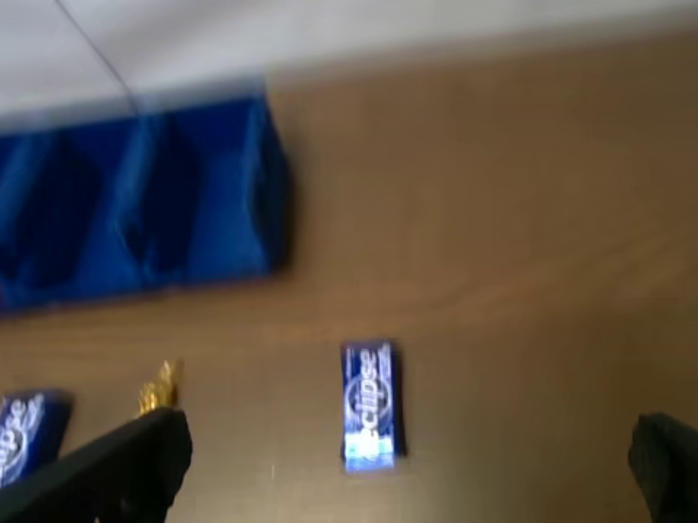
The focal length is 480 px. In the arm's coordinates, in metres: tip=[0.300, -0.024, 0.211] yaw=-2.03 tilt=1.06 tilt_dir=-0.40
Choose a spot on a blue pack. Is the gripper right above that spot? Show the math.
Blue pack: at (374, 442)
Spot straight below the gripper: (453, 510)
Gap right in the image ≈ -0.048 m
Gap up in the image ≈ 0.036 m
Image right, in the arm's axes = (cos(yaw), sin(yaw)) = (cos(-2.03), sin(-2.03)) = (-0.443, -0.896)
Image up, in the arm's axes = (-sin(yaw), cos(yaw)) = (0.896, -0.443)
Move = gap right × image right + gap up × image up = -0.048 × (-0.443, -0.896) + 0.036 × (0.896, -0.443) = (0.054, 0.027) m
New position = tip + move = (0.300, -0.024) + (0.054, 0.027) = (0.354, 0.003) m
Distance to move = √(0.054² + 0.027²) = 0.060 m
Lined up (within 0.02 m)? 0.060 ≥ 0.02, so no
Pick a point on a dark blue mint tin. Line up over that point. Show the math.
Dark blue mint tin: at (31, 420)
Spot straight below the gripper: (453, 510)
Gap right in the image ≈ -0.281 m
Gap up in the image ≈ 0.046 m
Image right, in the arm's axes = (cos(yaw), sin(yaw)) = (cos(-2.03), sin(-2.03)) = (-0.443, -0.896)
Image up, in the arm's axes = (-sin(yaw), cos(yaw)) = (0.896, -0.443)
Move = gap right × image right + gap up × image up = -0.281 × (-0.443, -0.896) + 0.046 × (0.896, -0.443) = (0.166, 0.231) m
New position = tip + move = (0.300, -0.024) + (0.166, 0.231) = (0.466, 0.207) m
Distance to move = √(0.166² + 0.231²) = 0.284 m
Lined up already (within 0.02 m)? 0.284 ≥ 0.02, so no
